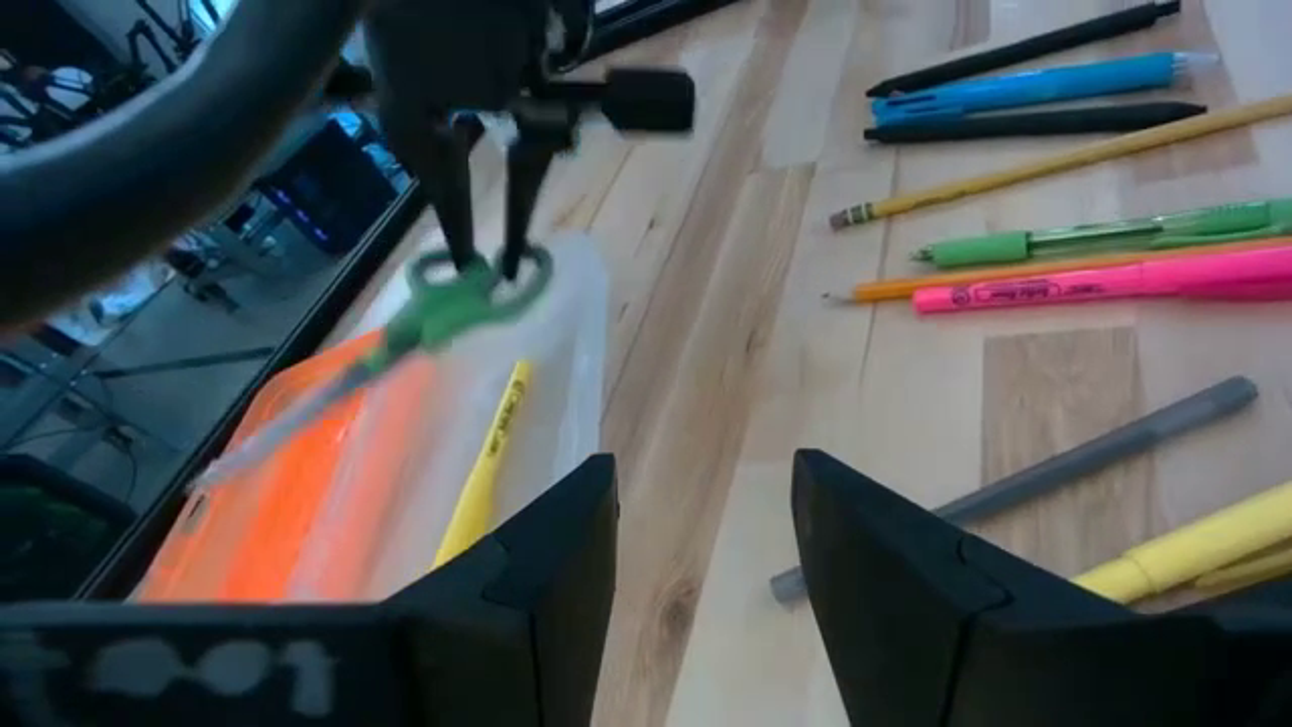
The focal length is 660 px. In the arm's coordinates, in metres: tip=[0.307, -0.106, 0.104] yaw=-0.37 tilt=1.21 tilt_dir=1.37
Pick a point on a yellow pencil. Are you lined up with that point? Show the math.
Yellow pencil: at (485, 463)
Where the gripper would land if lowered vertically: (857, 715)
Gap right in the image ~ -0.146 m
Gap up in the image ~ 0.129 m
Image right, in the arm's axes = (cos(yaw), sin(yaw)) = (cos(-0.37), sin(-0.37)) = (0.932, -0.362)
Image up, in the arm's axes = (-sin(yaw), cos(yaw)) = (0.362, 0.932)
Move = gap right * image right + gap up * image up = -0.146 * (0.932, -0.362) + 0.129 * (0.362, 0.932) = (-0.089, 0.173) m
New position = tip + move = (0.307, -0.106) + (-0.089, 0.173) = (0.218, 0.067) m
Distance to move = sqrt((-0.089)**2 + 0.173**2) = 0.195 m
Lined up (within 0.02 m)? 0.195 >= 0.02, so no
